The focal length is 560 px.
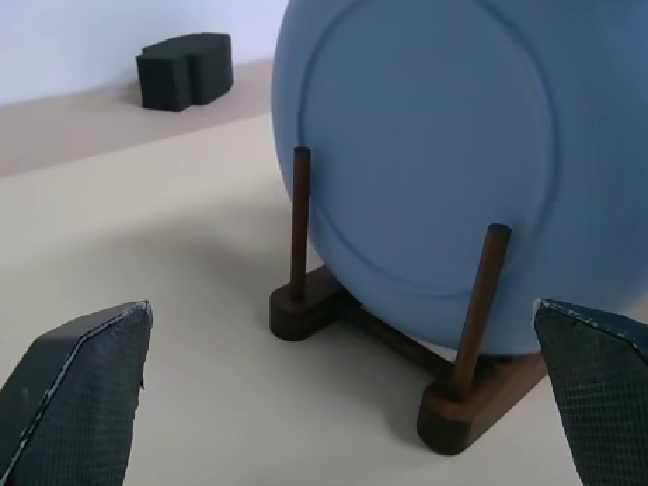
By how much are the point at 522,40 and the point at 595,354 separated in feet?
0.356

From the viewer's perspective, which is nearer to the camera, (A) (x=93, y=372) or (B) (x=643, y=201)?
(A) (x=93, y=372)

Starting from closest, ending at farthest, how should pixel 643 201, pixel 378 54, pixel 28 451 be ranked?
pixel 28 451 < pixel 643 201 < pixel 378 54

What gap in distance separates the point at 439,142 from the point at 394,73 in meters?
0.029

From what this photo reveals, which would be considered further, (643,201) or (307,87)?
(307,87)

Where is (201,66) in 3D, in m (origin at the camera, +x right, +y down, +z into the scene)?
(-0.131, -0.187, 0.595)

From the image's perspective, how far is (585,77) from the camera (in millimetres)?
157

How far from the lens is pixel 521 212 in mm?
179

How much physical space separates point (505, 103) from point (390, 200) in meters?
0.061

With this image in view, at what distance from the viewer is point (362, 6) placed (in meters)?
0.199

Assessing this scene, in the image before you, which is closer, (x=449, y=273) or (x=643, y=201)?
(x=643, y=201)

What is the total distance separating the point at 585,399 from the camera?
0.285ft

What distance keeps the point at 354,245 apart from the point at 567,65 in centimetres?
11.2

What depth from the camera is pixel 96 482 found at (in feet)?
0.237

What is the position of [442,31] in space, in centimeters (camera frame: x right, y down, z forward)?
(3.7, -6.6, 18.0)

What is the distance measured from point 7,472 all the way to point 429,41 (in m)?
0.171

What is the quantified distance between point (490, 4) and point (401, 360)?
0.156 metres

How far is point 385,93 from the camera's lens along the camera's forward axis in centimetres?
20.5

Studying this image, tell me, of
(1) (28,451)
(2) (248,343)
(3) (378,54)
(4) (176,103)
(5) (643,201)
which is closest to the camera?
(1) (28,451)

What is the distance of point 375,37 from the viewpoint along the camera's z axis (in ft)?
0.655

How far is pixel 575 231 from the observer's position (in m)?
0.171

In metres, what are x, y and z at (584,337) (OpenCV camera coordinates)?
(0.040, 0.015, 0.087)

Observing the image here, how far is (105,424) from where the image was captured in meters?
0.077
